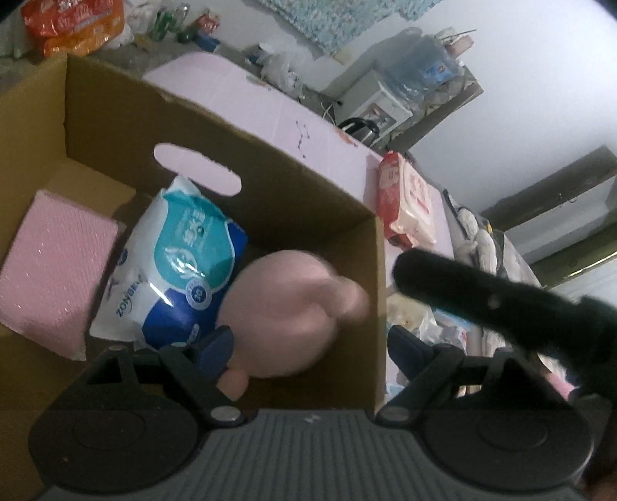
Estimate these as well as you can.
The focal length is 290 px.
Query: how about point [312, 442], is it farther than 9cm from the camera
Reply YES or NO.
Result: NO
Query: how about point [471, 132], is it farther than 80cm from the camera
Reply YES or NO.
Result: YES
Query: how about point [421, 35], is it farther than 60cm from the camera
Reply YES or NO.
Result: YES
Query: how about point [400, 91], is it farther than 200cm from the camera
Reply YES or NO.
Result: NO
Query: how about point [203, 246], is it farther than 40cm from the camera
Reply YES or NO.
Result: NO
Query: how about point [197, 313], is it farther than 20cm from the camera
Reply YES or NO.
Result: NO
